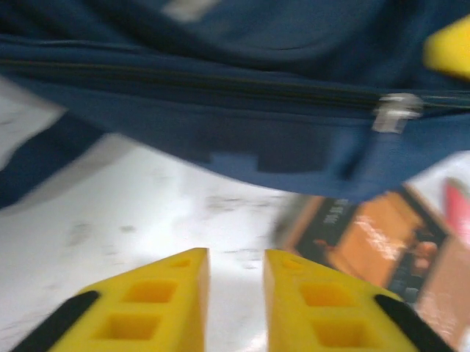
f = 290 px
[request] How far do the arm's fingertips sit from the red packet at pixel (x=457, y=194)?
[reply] Close to 0.378 m.
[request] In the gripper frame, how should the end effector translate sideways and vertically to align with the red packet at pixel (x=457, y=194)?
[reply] You'd move 0.273 m right and 0.123 m down.
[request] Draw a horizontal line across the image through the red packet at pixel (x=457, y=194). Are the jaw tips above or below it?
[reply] In the image, the jaw tips are below the red packet at pixel (x=457, y=194).
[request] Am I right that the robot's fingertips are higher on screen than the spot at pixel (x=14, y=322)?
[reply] Yes.
